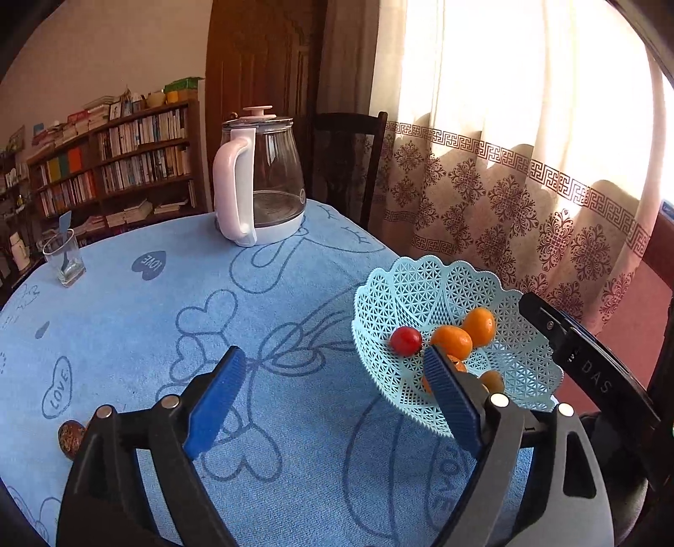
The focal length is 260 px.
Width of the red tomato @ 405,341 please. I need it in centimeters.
Roughly 2.8 centimeters.

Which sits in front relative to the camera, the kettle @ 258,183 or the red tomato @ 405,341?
The red tomato.

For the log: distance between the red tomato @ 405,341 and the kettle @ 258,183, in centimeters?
Roughly 28.5 centimeters.

